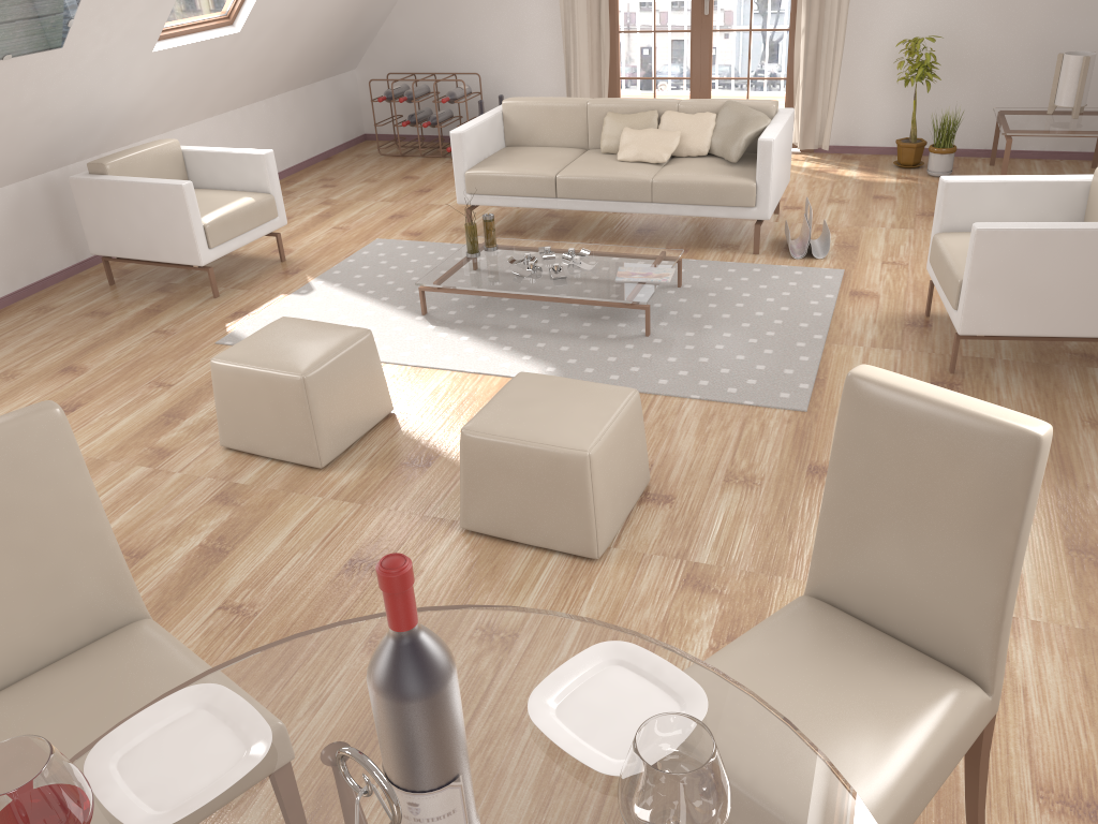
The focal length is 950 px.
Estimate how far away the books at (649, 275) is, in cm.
457.0
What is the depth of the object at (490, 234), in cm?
498.7
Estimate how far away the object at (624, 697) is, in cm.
137.6
